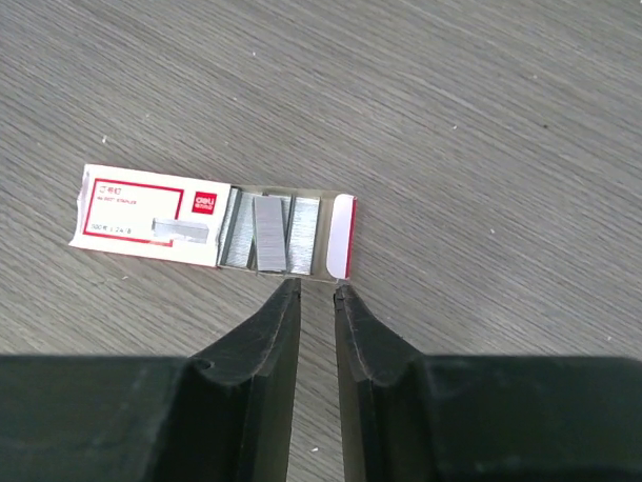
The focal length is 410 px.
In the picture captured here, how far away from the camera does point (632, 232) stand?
18.9cm

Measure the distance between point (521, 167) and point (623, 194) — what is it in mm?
49

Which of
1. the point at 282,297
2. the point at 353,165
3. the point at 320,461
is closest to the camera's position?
the point at 282,297

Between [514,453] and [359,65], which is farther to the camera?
[359,65]

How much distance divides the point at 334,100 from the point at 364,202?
5.4 centimetres

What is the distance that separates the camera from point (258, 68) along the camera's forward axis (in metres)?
0.206

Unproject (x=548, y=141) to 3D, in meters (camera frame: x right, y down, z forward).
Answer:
(0.110, -0.048, 0.197)

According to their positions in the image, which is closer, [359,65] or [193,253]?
[193,253]

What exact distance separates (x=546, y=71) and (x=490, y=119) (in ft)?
0.128

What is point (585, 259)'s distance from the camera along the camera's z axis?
7.39 inches

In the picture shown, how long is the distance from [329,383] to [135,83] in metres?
0.174

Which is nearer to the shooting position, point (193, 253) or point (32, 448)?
point (32, 448)

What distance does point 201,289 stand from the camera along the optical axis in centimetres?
19.0

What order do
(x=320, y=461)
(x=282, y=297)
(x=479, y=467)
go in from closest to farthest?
(x=479, y=467)
(x=282, y=297)
(x=320, y=461)

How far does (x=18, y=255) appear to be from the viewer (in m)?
0.194

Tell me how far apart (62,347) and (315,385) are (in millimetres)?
116

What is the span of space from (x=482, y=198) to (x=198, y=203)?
131 millimetres

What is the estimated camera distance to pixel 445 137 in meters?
0.198

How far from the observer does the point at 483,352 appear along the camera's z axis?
0.599 feet

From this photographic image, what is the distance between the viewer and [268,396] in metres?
0.073

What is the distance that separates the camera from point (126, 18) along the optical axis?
21.2 centimetres

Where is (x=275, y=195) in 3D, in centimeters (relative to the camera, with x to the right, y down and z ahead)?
(-2.2, -2.2, 19.4)

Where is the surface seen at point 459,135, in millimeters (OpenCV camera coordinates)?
(67, -51, 198)
